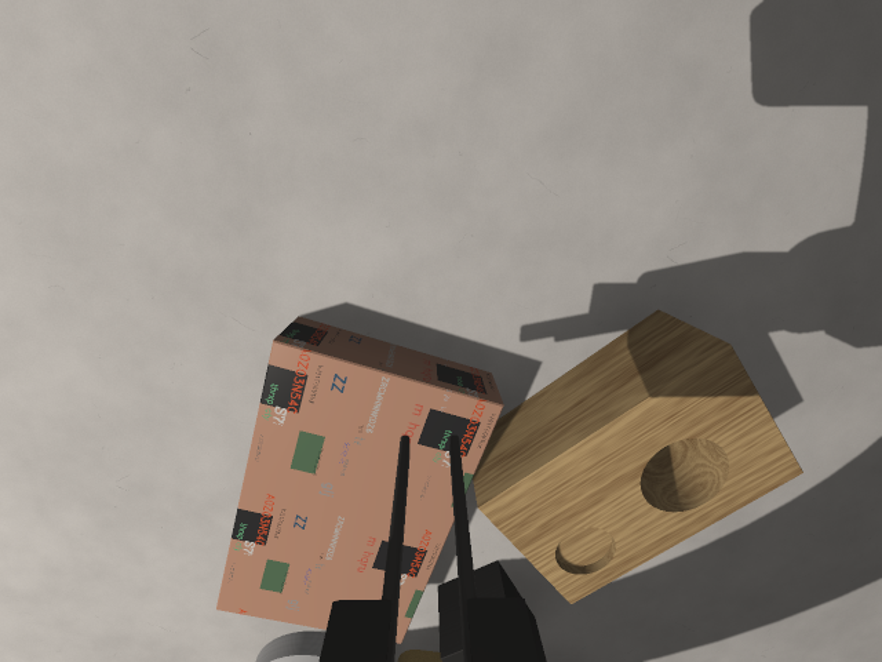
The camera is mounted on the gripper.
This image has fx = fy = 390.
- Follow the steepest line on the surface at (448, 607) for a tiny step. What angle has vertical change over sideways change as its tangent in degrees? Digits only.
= 90
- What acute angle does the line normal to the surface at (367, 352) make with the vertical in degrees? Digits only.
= 90
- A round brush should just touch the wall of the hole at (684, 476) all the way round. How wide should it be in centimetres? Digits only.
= 4.6
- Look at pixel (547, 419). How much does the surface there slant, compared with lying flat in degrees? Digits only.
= 90
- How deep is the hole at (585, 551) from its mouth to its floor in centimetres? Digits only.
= 0.5
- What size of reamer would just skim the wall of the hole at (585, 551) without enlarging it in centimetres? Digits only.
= 3.4
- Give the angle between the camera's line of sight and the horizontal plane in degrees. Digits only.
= 71
